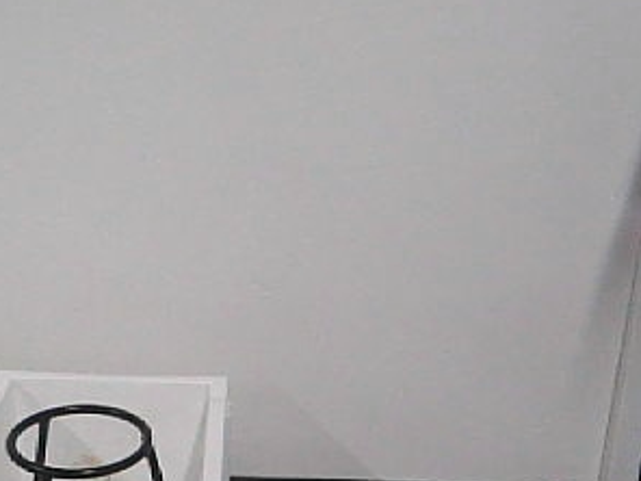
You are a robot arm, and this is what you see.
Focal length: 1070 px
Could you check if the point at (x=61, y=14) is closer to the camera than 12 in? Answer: No
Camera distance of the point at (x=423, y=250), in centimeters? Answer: ~76.3 cm
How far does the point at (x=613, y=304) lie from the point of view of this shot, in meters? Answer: ~0.782 m
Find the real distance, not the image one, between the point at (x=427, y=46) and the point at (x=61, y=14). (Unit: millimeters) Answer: ~239 mm
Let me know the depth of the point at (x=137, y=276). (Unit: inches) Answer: ~30.0 in
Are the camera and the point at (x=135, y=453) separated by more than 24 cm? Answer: Yes
